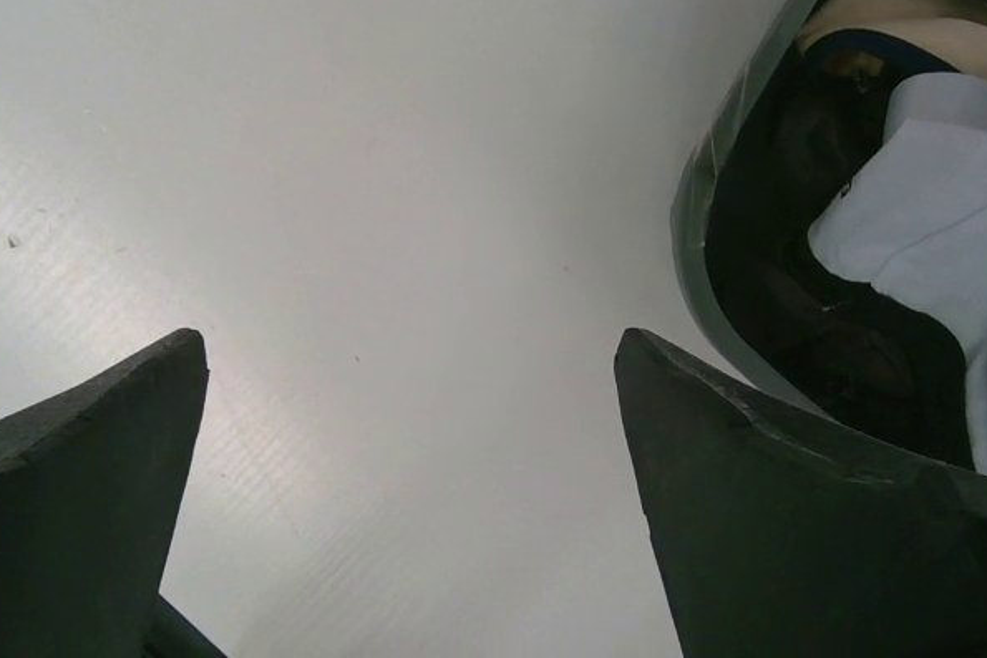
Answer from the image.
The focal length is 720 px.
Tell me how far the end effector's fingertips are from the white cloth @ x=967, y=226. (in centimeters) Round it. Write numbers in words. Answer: seventeen centimetres
